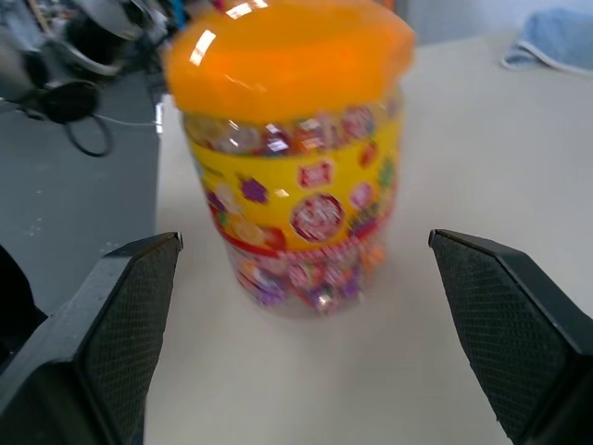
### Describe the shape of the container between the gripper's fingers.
It is roughly cylindrical, with a wide rounded lid.

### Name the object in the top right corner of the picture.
A folded blue cloth

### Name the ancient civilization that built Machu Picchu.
The Inca civilization built Machu Picchu.

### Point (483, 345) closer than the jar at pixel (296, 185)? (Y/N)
Y

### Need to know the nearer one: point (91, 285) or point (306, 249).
Point (91, 285), I think.

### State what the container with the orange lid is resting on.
The container with the orange lid is resting on a white table.

